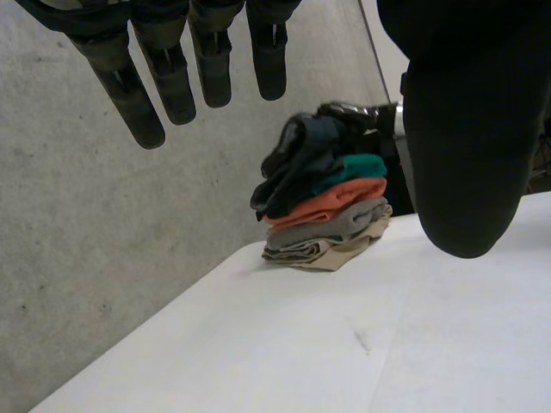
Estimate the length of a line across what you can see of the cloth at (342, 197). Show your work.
Real size ≈ 24.4 cm
Opposite edges: (273, 230), (384, 178)
Apparent size = √((384 − 273)² + (230 − 178)²) = 123 px
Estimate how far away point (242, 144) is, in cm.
109.3
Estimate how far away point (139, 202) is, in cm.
76.3
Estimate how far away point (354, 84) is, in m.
2.06
